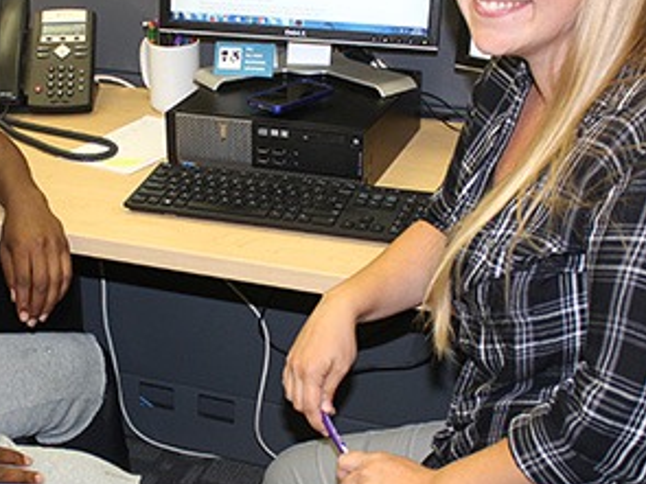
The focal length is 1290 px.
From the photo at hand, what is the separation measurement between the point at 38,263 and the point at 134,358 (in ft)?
2.91

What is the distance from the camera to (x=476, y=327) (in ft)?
4.26

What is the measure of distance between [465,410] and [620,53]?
40 centimetres

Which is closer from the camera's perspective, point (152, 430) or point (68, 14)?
point (68, 14)

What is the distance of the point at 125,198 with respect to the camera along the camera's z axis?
1.76 metres

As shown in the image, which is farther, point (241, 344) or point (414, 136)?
point (241, 344)

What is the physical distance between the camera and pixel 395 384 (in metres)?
2.30

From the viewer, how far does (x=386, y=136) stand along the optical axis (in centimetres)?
185

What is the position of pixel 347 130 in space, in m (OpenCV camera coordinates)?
(0.03, -0.15, 1.76)

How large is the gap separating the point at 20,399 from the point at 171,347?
0.74 m

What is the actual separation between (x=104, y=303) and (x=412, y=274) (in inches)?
41.9

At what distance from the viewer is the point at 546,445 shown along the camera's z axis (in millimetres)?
1165

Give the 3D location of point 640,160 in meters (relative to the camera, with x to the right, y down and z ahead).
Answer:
(0.27, -0.07, 1.12)

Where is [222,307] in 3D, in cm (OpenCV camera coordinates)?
(-19, 12, 236)

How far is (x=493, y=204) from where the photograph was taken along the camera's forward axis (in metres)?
1.24

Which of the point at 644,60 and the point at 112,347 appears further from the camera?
the point at 112,347

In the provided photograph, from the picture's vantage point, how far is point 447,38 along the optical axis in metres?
2.03

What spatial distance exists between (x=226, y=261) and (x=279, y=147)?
0.91 ft

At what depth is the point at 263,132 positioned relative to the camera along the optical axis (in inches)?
70.6

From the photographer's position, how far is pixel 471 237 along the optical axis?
1.27 meters

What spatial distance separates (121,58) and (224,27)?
33 centimetres

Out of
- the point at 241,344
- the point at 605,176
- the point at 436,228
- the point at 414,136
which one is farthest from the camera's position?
the point at 241,344

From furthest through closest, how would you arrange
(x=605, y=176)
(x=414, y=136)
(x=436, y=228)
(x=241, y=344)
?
(x=241, y=344) → (x=414, y=136) → (x=436, y=228) → (x=605, y=176)
